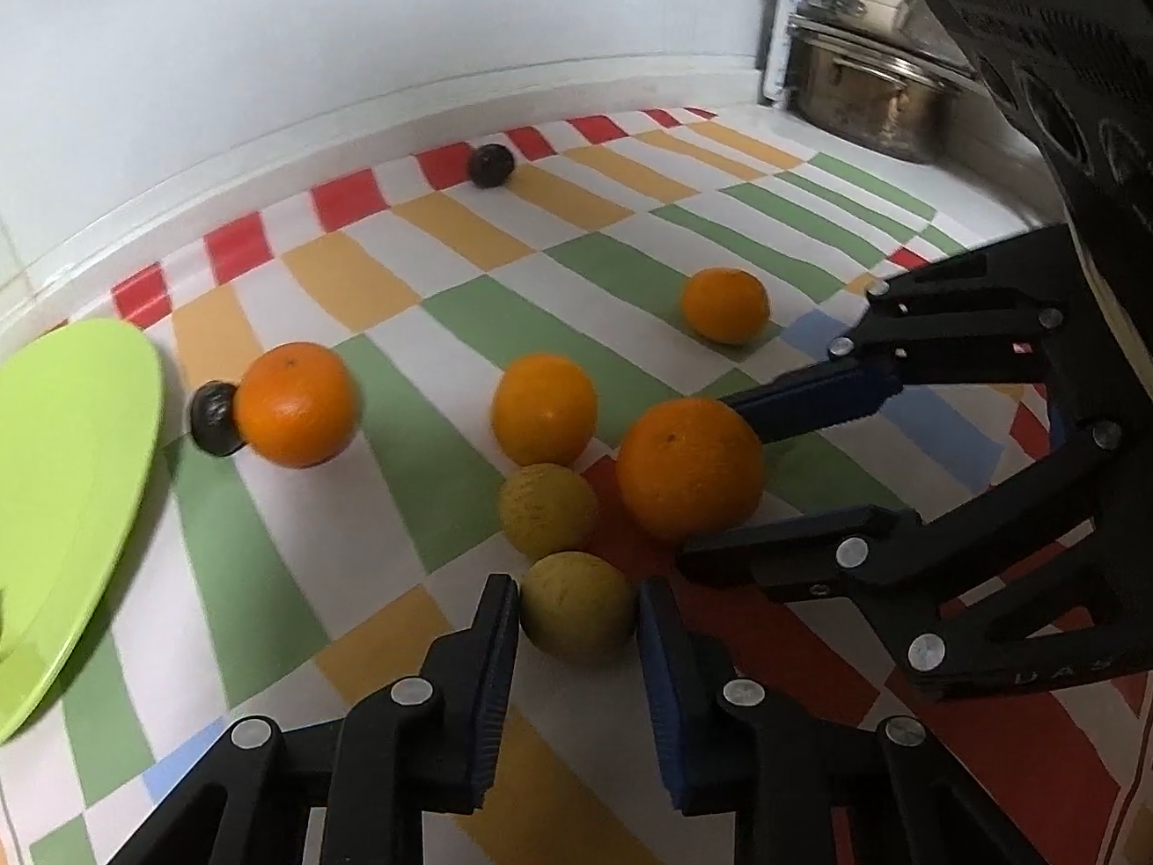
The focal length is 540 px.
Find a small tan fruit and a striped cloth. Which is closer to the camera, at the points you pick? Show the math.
Small tan fruit: at (580, 617), depth ~ 11.2 cm
Striped cloth: at (276, 593), depth ~ 13.4 cm
Compare the depths: 11.2 < 13.4
Closer: small tan fruit
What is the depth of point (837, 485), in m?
0.165
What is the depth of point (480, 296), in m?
0.226
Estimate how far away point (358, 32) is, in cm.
23.6
